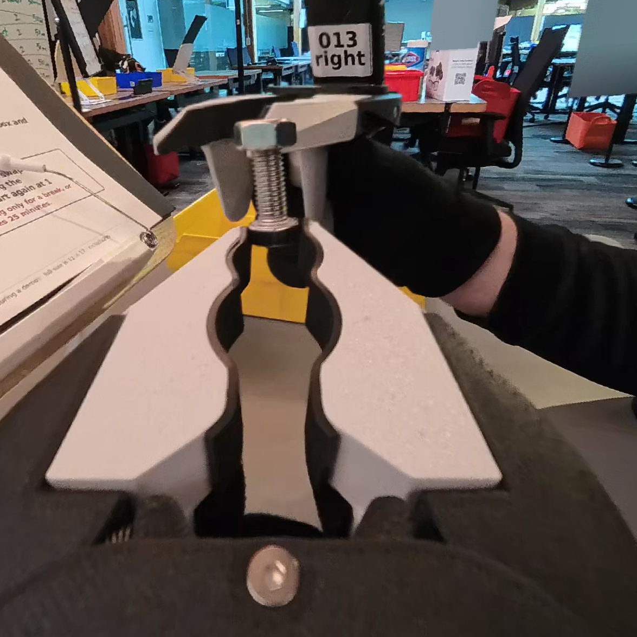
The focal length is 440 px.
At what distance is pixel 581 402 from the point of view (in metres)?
0.413

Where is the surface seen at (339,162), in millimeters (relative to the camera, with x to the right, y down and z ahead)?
(11, -85, 231)

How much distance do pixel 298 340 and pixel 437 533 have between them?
16.30 inches

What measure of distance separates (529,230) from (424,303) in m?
0.222

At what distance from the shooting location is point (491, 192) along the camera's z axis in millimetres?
3315

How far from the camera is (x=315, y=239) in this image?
120mm

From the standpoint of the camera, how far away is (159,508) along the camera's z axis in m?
0.060

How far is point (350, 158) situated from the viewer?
0.773 feet

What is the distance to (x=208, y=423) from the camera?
2.83 inches

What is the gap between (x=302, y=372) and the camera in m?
0.433

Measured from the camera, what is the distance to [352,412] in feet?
0.248

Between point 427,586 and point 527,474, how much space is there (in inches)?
1.00

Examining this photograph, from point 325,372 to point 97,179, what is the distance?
0.877ft

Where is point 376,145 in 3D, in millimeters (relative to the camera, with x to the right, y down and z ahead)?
(33, -102, 250)

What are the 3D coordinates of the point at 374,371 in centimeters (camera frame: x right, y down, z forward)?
(1.0, 0.9, 8.3)

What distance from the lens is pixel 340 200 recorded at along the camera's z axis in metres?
0.250

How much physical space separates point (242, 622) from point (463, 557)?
0.026 meters
